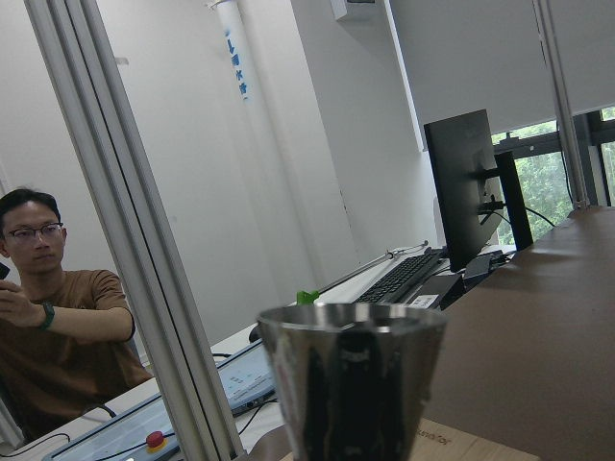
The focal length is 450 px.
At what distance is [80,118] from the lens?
1.464 ft

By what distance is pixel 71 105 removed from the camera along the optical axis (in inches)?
17.48

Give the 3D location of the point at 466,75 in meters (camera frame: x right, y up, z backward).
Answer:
(0.916, 0.912, -2.582)

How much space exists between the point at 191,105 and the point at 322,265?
1211 millimetres

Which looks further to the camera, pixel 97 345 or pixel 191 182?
pixel 191 182

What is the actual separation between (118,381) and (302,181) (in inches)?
59.06

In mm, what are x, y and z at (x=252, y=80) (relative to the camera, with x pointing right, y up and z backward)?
(-311, 854, -2494)

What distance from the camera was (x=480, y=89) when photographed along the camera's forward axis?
100.64 inches

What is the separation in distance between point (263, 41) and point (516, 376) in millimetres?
2295

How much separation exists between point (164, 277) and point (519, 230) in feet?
2.973

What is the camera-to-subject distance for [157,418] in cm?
88.0

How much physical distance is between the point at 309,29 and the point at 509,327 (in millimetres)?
2063

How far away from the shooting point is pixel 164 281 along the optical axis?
1.586 ft

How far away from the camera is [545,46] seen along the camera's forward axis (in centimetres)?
119.3

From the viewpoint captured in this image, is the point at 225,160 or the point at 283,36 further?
the point at 225,160

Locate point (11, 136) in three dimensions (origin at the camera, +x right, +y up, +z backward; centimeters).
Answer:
(-136.0, 44.1, -203.8)

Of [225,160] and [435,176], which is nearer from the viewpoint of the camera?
[435,176]

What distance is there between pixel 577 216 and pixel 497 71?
1560 millimetres

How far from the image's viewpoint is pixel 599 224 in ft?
3.584

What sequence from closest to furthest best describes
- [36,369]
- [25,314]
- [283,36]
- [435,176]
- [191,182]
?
[435,176], [25,314], [36,369], [283,36], [191,182]

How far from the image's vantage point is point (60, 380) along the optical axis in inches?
51.31

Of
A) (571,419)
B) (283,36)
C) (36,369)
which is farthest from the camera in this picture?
(283,36)

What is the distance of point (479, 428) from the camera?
0.501 m
